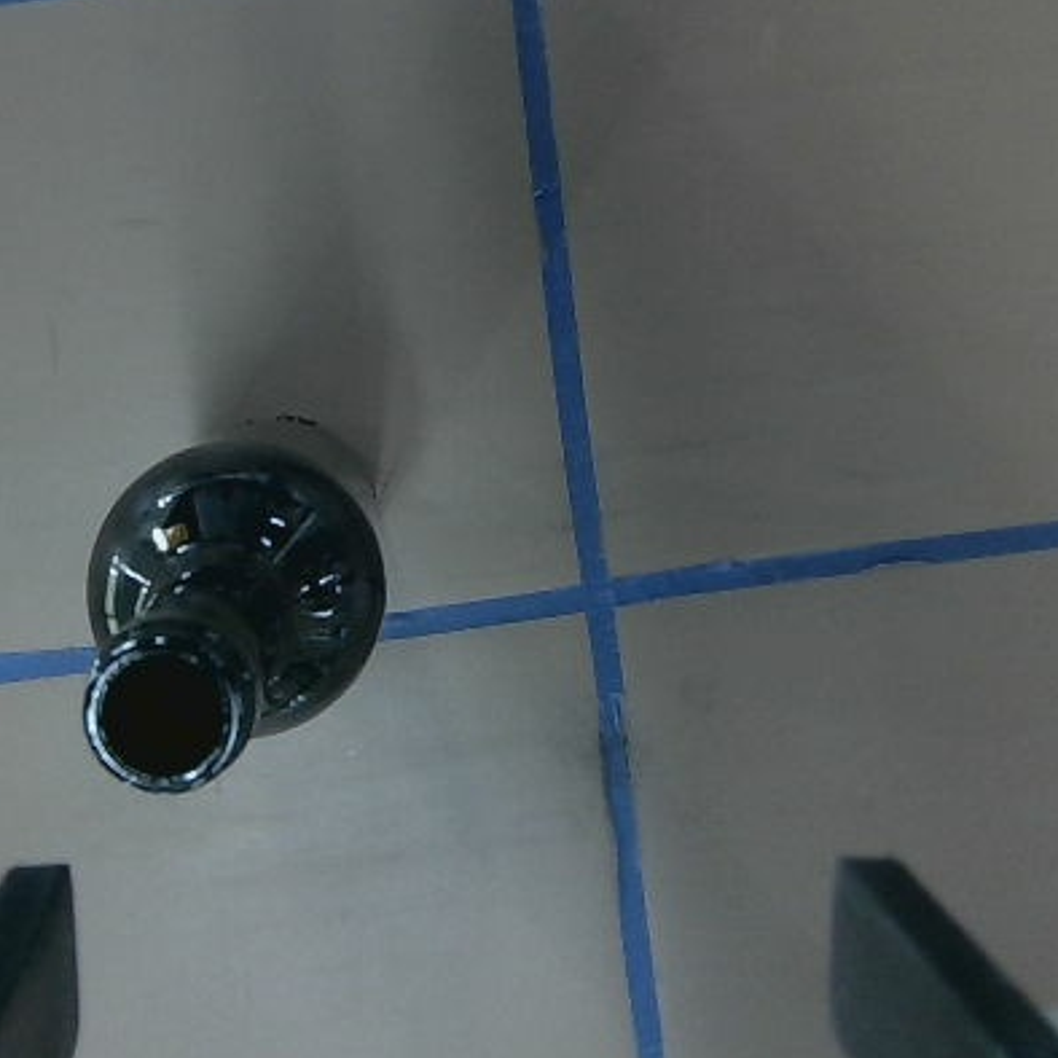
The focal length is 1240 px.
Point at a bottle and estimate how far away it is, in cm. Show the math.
Position in the image: (237, 562)
Endpoints: (143, 476), (297, 722)
Size in pixels = √((297 − 143)² + (722 − 476)²) = 290 px
Real size ≈ 6.8 cm
Depth = focal length × real size / size in pixels = 1240 × 6.8 / 290 = 29.1 cm
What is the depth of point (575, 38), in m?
0.433
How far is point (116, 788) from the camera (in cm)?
46.0
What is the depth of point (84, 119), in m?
0.438
